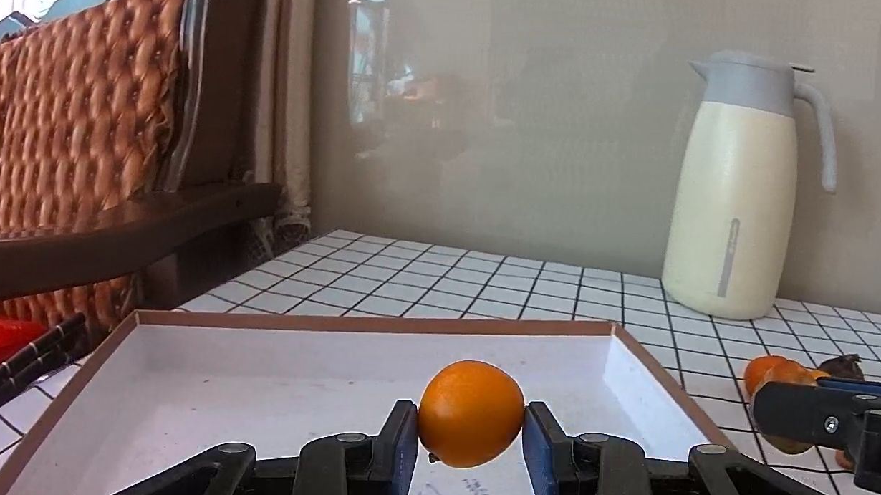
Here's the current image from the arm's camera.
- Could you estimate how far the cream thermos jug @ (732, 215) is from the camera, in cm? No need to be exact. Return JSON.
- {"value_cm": 48}
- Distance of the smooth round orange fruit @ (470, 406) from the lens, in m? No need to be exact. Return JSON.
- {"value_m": 0.15}
